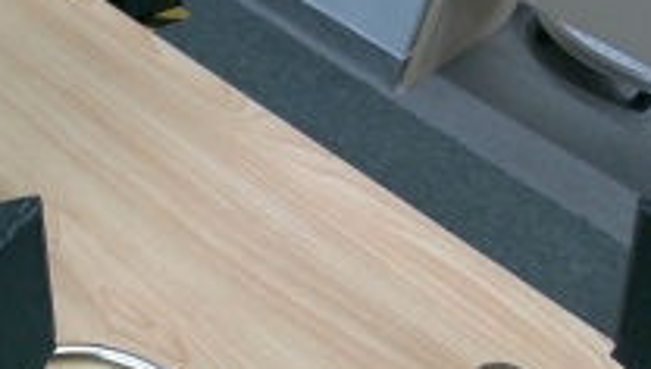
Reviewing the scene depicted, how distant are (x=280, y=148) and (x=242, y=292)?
0.13 m

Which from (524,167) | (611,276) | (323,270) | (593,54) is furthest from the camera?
(593,54)

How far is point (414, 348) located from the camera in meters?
0.37

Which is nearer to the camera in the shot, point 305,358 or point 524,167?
point 305,358

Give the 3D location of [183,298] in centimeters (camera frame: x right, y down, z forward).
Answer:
(-7.5, 6.0, 35.5)

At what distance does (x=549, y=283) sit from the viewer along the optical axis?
1.32m

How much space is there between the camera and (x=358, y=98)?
162.4cm

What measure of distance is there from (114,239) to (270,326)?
0.329 feet

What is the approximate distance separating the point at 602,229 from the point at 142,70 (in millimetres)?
1234

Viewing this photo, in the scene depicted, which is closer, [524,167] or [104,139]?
[104,139]

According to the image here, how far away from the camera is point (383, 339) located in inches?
14.52

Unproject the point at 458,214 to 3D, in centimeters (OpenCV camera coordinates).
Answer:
(26.7, 6.1, 140.6)

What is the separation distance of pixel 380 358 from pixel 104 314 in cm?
14.4

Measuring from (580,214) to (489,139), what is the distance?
10.51 inches

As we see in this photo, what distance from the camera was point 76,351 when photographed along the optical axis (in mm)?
177

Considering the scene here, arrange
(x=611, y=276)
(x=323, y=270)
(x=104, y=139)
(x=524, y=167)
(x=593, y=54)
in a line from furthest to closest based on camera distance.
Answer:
1. (x=593, y=54)
2. (x=524, y=167)
3. (x=611, y=276)
4. (x=104, y=139)
5. (x=323, y=270)

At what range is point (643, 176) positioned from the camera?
167.1 cm

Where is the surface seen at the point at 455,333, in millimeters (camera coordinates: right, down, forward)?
(72, 83, 385)

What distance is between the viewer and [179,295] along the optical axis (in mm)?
357

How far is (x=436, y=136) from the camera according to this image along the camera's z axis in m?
1.59

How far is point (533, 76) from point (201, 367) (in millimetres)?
1736

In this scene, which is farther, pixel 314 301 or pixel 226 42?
pixel 226 42

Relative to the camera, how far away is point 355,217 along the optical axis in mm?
432
